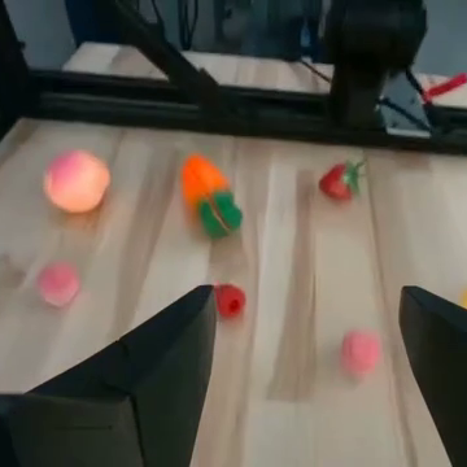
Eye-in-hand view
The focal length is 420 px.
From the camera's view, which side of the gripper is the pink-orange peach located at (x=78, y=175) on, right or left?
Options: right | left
left
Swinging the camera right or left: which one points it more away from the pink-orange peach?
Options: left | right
right
